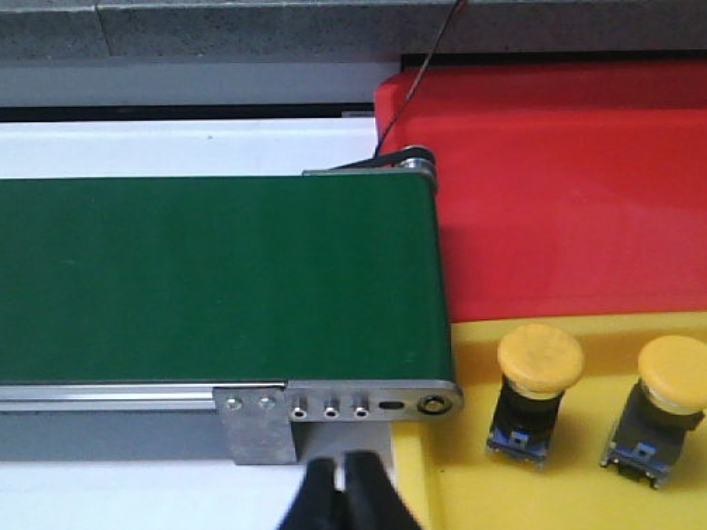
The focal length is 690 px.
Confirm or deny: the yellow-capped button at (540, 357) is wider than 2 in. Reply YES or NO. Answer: NO.
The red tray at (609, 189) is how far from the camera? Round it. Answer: 19 in.
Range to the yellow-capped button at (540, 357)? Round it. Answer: 12 in.
